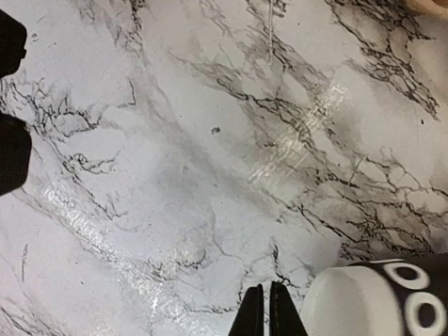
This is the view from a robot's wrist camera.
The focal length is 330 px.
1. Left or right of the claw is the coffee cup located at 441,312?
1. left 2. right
2. right
